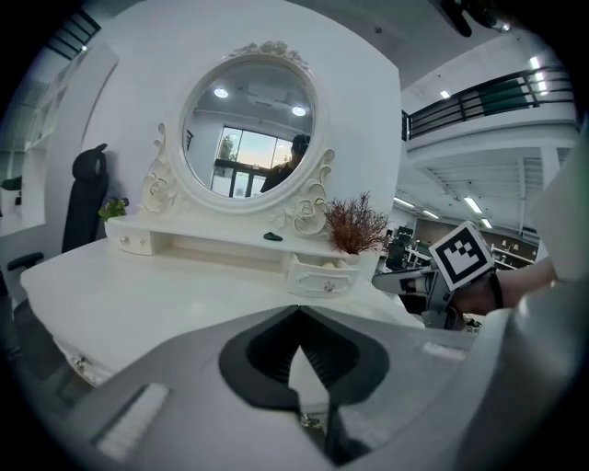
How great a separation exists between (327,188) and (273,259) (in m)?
0.311

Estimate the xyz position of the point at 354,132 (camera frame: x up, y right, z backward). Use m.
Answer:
(0.419, 0.233, -0.453)

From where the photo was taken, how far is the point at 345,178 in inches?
19.01

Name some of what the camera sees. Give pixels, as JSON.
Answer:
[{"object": "black chair", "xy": [84, 198]}, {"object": "railed balcony", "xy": [488, 97]}]

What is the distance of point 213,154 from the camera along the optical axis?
0.386m

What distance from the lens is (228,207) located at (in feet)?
1.277

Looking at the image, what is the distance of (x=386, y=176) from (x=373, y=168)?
0.083 metres

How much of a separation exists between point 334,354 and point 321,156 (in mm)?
484

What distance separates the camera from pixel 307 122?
41.8cm

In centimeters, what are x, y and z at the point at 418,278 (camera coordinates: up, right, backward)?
(-6.0, 17.6, -15.8)

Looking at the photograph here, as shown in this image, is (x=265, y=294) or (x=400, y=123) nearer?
(x=265, y=294)

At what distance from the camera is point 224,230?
0.374 meters

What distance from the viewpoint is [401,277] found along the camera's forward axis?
0.181 m

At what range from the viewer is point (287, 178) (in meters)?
0.412

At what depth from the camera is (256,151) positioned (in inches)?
16.49

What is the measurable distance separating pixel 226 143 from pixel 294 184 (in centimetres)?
27.6

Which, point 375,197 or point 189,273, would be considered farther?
point 375,197

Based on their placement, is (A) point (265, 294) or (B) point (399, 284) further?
(A) point (265, 294)
